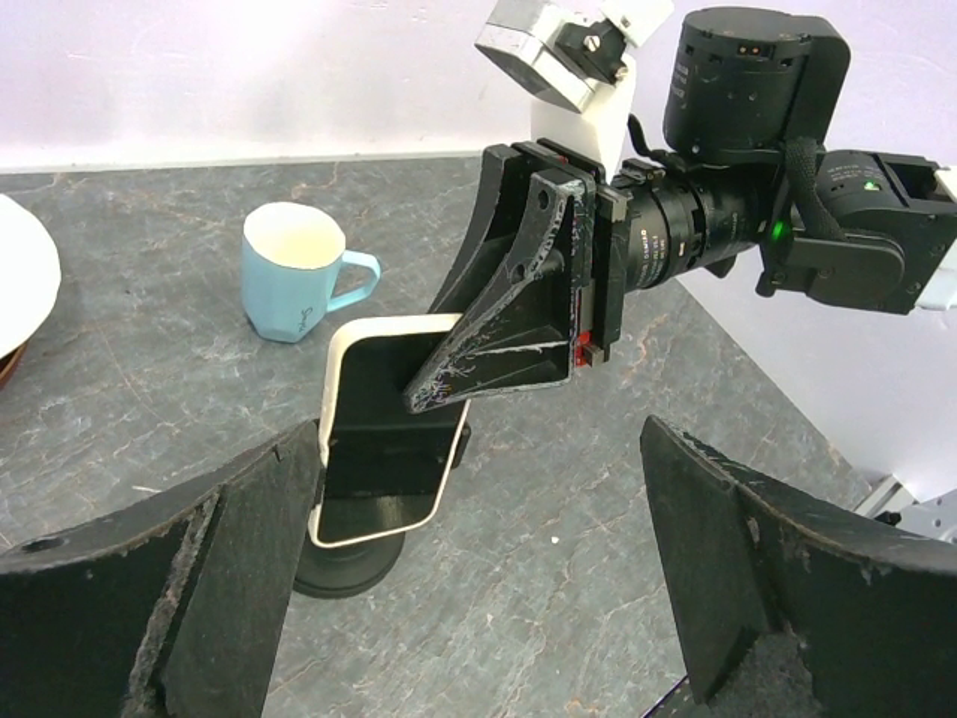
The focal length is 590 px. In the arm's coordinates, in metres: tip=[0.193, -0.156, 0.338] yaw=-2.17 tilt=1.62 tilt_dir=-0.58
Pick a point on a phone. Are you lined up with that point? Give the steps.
Phone: at (386, 455)
Spot straight below the gripper: (310, 714)
Offset right in the picture ≈ -0.002 m
Offset up in the picture ≈ 0.082 m
Picture right, in the arm's axes = (cos(yaw), sin(yaw)) = (cos(-2.17), sin(-2.17)) = (-0.564, -0.826)
Picture up, in the arm's axes = (-sin(yaw), cos(yaw)) = (0.826, -0.564)
Move = offset right * picture right + offset up * picture up = -0.002 * (-0.564, -0.826) + 0.082 * (0.826, -0.564) = (0.069, -0.045) m
Target = tip + move = (0.193, -0.156) + (0.069, -0.045) = (0.262, -0.201) m
Length of the move = sqrt(0.069^2 + (-0.045)^2) = 0.082 m
Lined up (within 0.02 m)? 0.082 >= 0.02, so no
